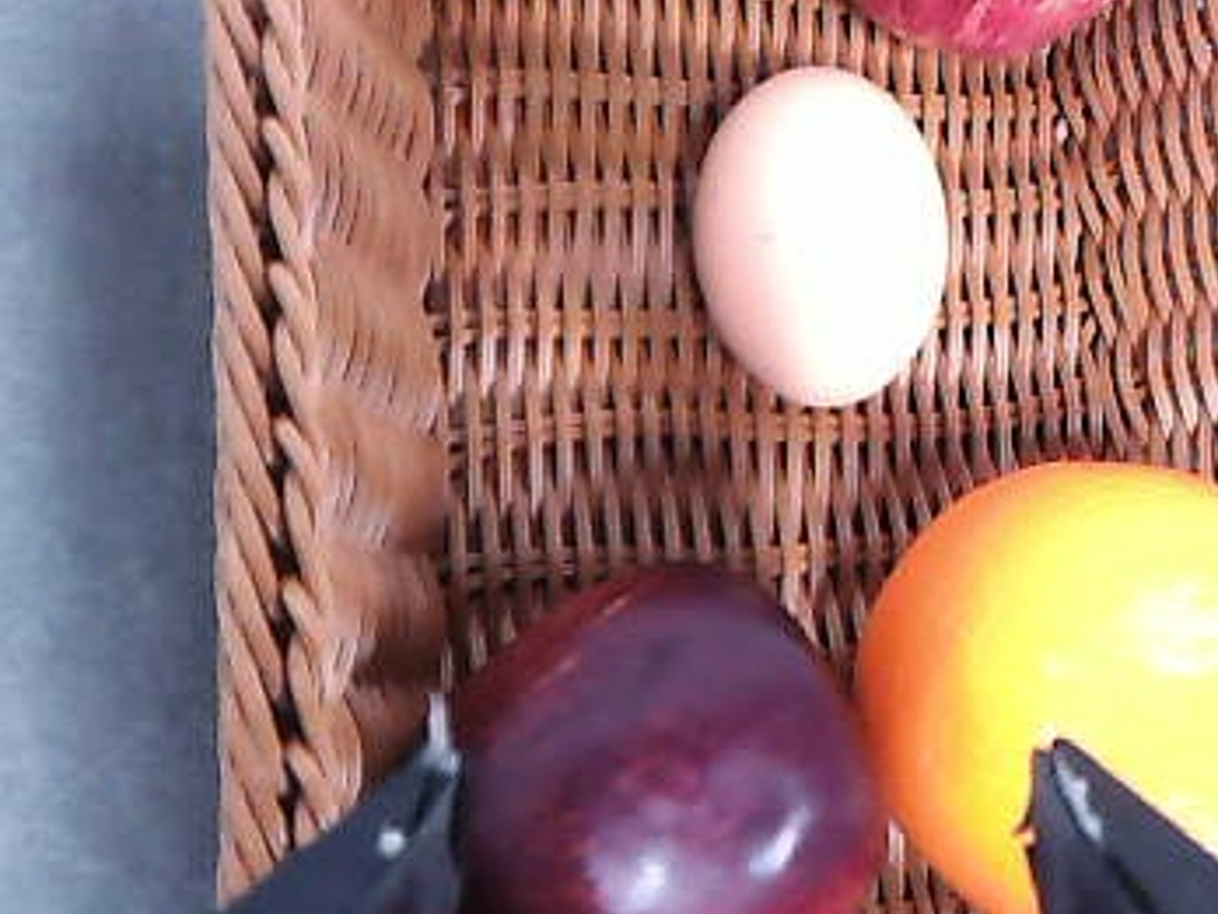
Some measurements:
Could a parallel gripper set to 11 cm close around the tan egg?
Yes
